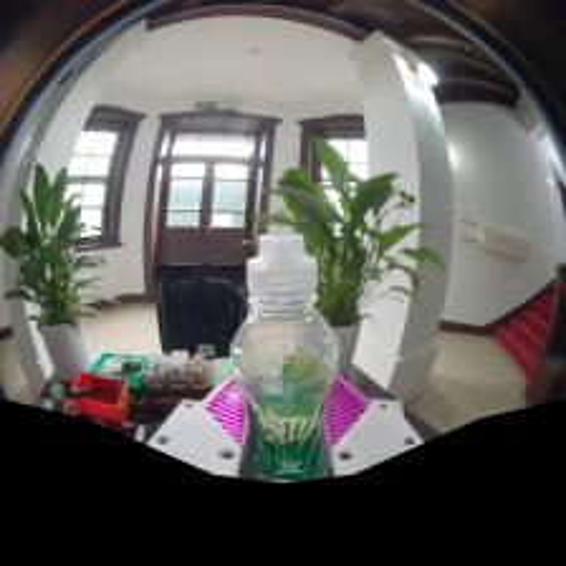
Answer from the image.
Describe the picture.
A clear bottle with a green label stands in front of the camera between white and magenta gripper parts, in a white-walled hall with potted plants, dark wooden doors and red-carpeted stairs.
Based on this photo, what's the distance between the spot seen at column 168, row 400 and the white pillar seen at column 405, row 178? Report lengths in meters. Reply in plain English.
That's roughly 1.36 metres.
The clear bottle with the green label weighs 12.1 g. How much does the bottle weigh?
The bottle weighs 12.1 g.
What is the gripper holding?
It appears to be holding a clear plastic bottle with a green label.
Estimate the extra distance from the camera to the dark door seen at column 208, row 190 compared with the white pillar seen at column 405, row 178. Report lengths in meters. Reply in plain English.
That's about 2.23 metres.
